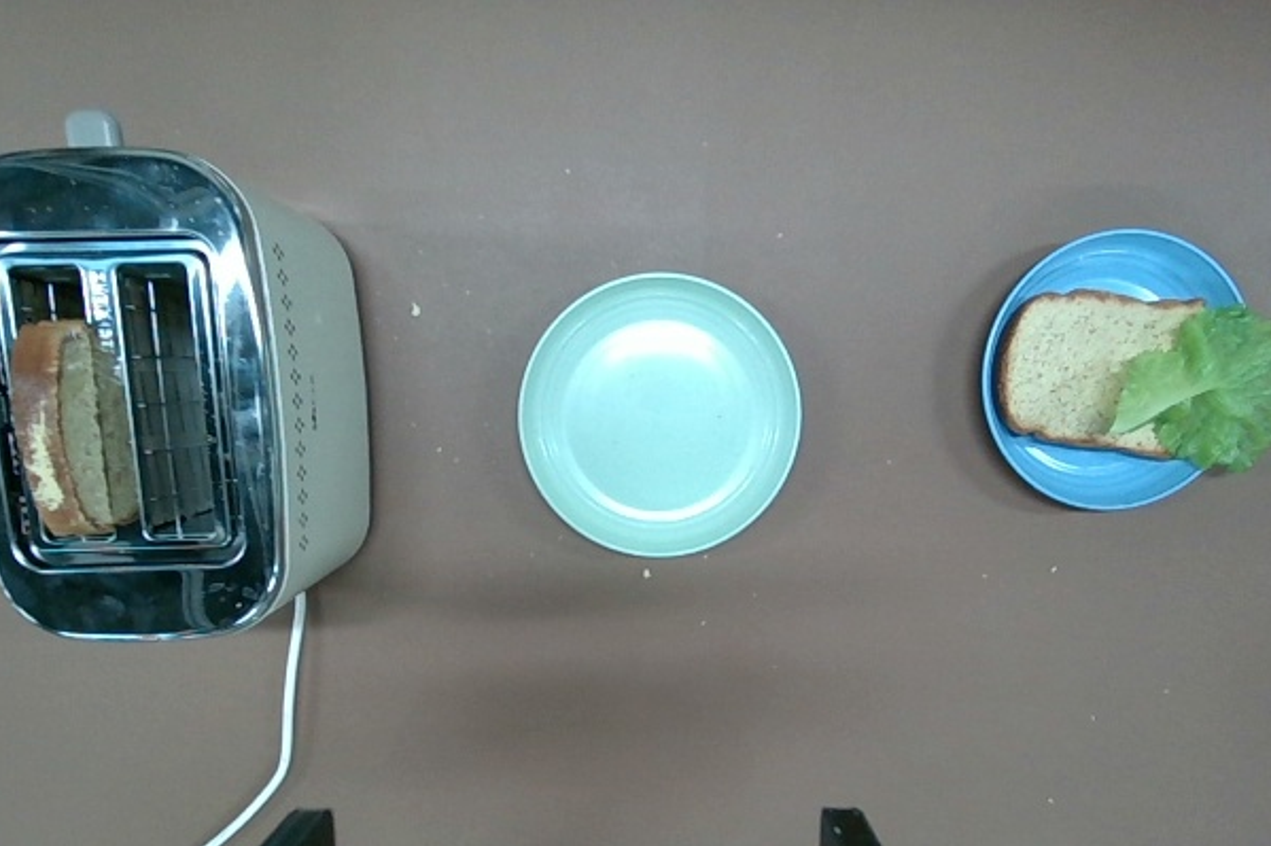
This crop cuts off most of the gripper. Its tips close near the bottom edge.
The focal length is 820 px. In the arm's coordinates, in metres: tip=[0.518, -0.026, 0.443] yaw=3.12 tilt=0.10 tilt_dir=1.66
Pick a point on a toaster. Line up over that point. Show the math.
Toaster: at (213, 293)
Spot straight below the gripper: (612, 490)
Gap right in the image ~ -0.191 m
Gap up in the image ~ 0.130 m
Image right, in the arm's axes = (cos(yaw), sin(yaw)) = (cos(3.12), sin(3.12)) = (-1.000, 0.022)
Image up, in the arm's axes = (-sin(yaw), cos(yaw)) = (-0.022, -1.000)
Move = gap right * image right + gap up * image up = -0.191 * (-1.000, 0.022) + 0.130 * (-0.022, -1.000) = (0.188, -0.134) m
Target = tip + move = (0.518, -0.026) + (0.188, -0.134) = (0.706, -0.160) m
Length of the move = sqrt(0.188**2 + (-0.134)**2) = 0.231 m
Lined up before the move (within 0.02 m)? 0.231 >= 0.02, so no
